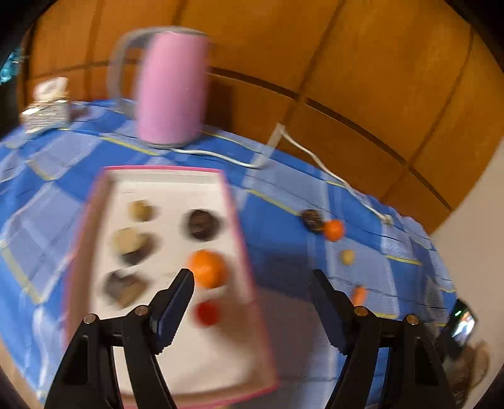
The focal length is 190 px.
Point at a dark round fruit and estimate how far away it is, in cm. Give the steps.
Location: (202, 223)
Edges: (187, 221), (217, 229)
Size in pixels = √((217 - 187)² + (229 - 221)²) = 31 px
Physical size ≈ 3.8 cm
Distance from the camera = focal length × physical size / size in pixels = 190 × 3.8 / 31 = 23.3 cm
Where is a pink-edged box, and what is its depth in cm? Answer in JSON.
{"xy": [223, 364], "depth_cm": 14.7}
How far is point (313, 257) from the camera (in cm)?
28.7
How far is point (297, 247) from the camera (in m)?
0.291
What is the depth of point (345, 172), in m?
0.506
